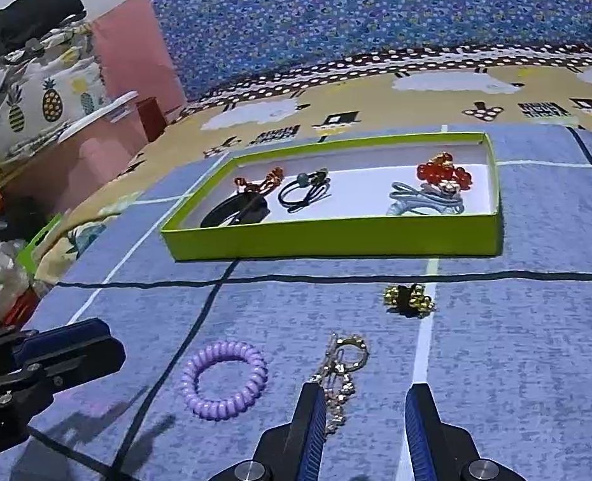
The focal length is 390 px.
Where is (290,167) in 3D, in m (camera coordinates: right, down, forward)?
(-0.007, -0.081, 0.429)

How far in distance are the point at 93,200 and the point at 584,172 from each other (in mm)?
930

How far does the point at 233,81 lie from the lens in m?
1.525

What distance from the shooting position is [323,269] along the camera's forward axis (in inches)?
10.84

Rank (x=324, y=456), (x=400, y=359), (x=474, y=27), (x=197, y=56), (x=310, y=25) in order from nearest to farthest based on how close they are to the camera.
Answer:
(x=324, y=456)
(x=400, y=359)
(x=474, y=27)
(x=310, y=25)
(x=197, y=56)

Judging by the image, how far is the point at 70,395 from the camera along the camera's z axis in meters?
0.244

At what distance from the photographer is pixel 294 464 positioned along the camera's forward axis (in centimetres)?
7.6

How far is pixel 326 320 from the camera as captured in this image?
0.764 feet

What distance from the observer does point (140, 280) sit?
1.144ft

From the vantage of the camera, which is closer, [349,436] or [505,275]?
[349,436]

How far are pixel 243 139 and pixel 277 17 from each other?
788 millimetres

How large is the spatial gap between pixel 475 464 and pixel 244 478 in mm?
50

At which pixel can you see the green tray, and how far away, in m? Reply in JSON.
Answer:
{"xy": [334, 243], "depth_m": 0.277}

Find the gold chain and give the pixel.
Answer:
(339,373)

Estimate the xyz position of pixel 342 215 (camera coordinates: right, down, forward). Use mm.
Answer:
(39, -21, 330)

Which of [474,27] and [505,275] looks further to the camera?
[474,27]

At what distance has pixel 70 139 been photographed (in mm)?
1029

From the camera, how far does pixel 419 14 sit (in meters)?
1.205
